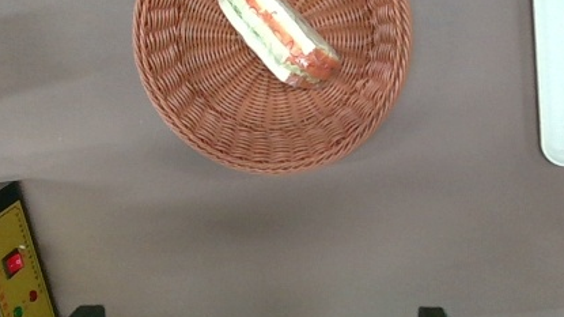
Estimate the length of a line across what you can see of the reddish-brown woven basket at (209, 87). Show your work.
Actual span ≈ 28.5 cm
Edge pixels: (137, 7), (408, 56)
Apparent span = sqrt((408 - 137)^2 + (56 - 7)^2) = 275 px
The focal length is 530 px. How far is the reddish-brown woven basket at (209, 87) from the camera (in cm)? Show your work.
Depth = focal length * actual span / apparent span = 530 * 28.5 / 275 = 54.9 cm
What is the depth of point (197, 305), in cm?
69.9
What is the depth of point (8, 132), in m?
0.64
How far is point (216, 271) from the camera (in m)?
0.69
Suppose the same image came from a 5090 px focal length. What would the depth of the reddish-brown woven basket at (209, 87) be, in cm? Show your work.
Depth = focal length * actual span / apparent span = 5090 * 28.5 / 275 = 527.5 cm
